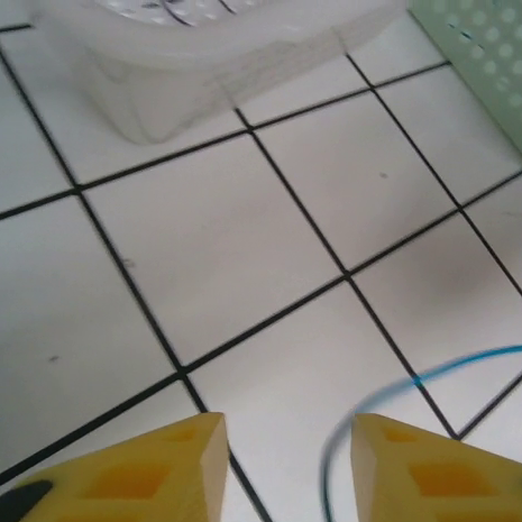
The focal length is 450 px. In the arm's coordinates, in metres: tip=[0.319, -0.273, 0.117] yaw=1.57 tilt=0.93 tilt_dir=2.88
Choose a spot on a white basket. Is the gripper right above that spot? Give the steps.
White basket: at (156, 78)
Spot straight below the gripper: (206, 452)
Gap right in the image ≈ -0.039 m
Gap up in the image ≈ 0.116 m
Image right, in the arm's axes = (cos(yaw), sin(yaw)) = (cos(1.57), sin(1.57)) = (0.001, 1.000)
Image up, in the arm's axes = (-sin(yaw), cos(yaw)) = (-1.000, 0.001)
Move = gap right * image right + gap up * image up = -0.039 * (0.001, 1.000) + 0.116 * (-1.000, 0.001) = (-0.116, -0.039) m
Goal = tip + move = (0.319, -0.273) + (-0.116, -0.039) = (0.203, -0.312) m
Length of the move = sqrt((-0.116)^2 + (-0.039)^2) = 0.122 m
Lined up (within 0.02 m)? 0.122 >= 0.02, so no
